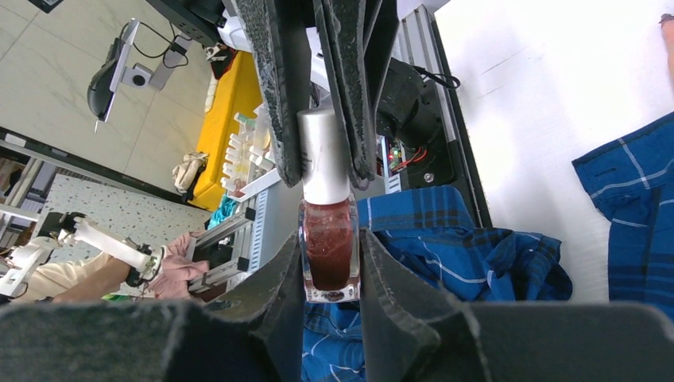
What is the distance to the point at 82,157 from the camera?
7.153ft

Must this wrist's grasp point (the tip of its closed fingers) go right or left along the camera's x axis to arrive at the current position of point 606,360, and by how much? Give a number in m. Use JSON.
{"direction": "right", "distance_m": 0.025}

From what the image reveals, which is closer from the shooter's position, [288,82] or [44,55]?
[288,82]

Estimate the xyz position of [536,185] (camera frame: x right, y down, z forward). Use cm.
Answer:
(22.2, -1.0, 38.0)

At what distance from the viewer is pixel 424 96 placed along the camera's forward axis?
1.816ft

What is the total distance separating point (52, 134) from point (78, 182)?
0.319 m

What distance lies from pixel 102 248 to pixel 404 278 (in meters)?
0.936

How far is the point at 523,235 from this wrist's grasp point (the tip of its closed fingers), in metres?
0.224

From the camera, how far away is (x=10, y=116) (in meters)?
1.960

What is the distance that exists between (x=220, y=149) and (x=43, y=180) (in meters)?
1.204

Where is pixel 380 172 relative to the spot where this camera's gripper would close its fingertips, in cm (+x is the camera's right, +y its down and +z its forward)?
(7.0, -5.3, 40.6)

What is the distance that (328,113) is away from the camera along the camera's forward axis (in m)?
0.103

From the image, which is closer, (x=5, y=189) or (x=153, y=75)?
(x=153, y=75)

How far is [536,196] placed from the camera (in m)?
0.376

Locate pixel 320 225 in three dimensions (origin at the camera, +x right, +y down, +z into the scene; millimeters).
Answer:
(-6, 10, 112)

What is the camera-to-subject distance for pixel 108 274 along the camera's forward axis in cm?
86.7

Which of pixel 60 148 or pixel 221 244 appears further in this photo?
pixel 60 148

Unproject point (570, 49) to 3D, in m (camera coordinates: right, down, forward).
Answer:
(0.284, -0.176, 0.414)

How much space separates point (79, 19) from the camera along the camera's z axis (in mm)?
2381

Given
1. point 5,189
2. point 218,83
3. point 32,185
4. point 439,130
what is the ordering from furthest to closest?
point 218,83 → point 32,185 → point 5,189 → point 439,130

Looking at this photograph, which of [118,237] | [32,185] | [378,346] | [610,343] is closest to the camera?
[610,343]

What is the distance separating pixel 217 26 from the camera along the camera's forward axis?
41.1cm

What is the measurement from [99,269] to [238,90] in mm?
2140

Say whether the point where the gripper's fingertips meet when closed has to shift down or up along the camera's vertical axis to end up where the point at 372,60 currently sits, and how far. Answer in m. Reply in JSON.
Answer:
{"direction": "up", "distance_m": 0.070}

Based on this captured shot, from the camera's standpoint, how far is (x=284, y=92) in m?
0.100

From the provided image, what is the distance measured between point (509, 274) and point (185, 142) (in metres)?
2.849

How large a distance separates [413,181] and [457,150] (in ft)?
0.245
